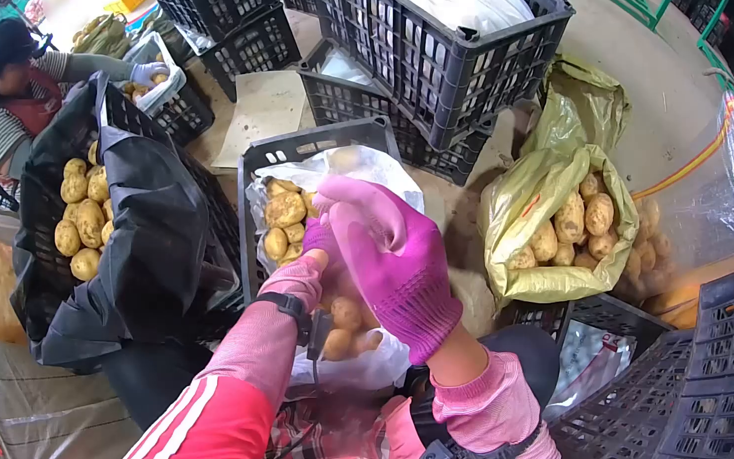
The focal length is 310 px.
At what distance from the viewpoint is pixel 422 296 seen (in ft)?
0.632

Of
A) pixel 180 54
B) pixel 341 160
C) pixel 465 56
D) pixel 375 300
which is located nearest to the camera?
pixel 375 300

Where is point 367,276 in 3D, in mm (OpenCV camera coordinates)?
(1, 30, 195)

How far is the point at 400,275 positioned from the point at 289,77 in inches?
40.15

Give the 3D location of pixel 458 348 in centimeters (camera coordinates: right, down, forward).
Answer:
(7.5, 9.5, 22.7)

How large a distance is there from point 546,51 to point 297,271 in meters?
0.634

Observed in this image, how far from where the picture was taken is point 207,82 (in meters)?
1.077

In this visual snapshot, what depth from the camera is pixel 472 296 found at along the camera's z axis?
0.772 m

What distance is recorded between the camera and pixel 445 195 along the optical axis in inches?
33.50

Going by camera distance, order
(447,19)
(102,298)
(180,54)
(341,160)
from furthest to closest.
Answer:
1. (180,54)
2. (341,160)
3. (447,19)
4. (102,298)

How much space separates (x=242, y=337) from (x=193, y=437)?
14.1 cm

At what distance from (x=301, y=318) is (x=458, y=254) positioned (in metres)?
0.543

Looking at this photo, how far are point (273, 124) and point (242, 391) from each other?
0.916 meters

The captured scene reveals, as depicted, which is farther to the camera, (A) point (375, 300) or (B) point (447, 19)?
(B) point (447, 19)

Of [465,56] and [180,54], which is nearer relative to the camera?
[465,56]

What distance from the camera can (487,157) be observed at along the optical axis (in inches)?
34.27

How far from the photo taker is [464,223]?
820mm

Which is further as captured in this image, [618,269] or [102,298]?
[618,269]

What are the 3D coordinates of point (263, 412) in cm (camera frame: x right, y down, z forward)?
(-9.3, 17.1, 23.5)

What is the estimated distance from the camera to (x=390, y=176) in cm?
57.5

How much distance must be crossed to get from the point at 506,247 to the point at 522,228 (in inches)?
1.64

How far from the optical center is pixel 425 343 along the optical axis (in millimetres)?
198

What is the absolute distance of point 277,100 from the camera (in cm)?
98.9
